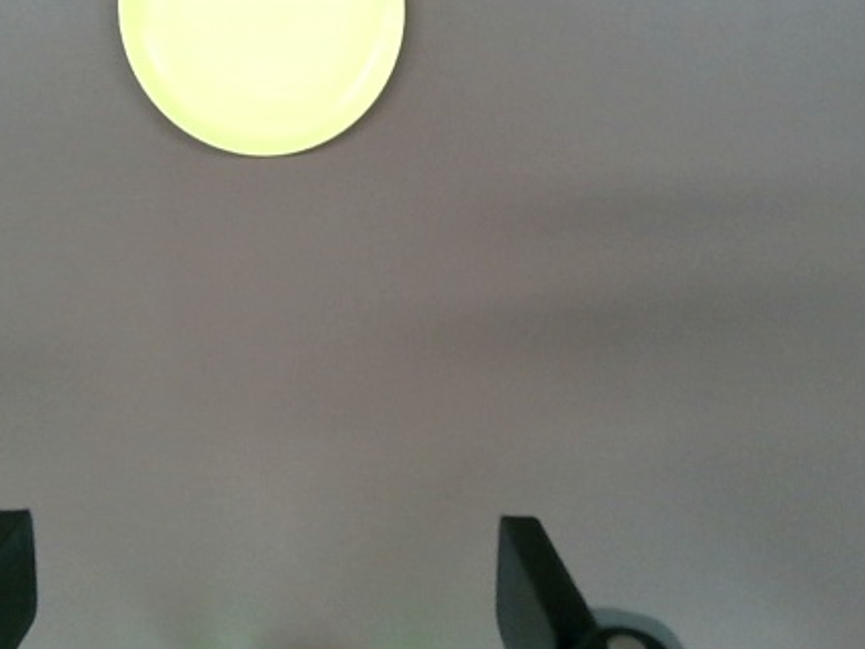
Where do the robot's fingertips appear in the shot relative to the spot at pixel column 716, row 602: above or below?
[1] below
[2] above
[2] above
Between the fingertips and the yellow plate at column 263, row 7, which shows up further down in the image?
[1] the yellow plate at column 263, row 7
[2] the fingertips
[2] the fingertips
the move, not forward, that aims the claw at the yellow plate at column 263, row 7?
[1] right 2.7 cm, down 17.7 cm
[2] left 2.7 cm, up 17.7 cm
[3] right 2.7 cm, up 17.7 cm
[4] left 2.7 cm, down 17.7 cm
[2] left 2.7 cm, up 17.7 cm
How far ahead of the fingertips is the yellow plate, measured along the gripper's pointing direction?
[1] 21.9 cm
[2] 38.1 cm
[2] 38.1 cm
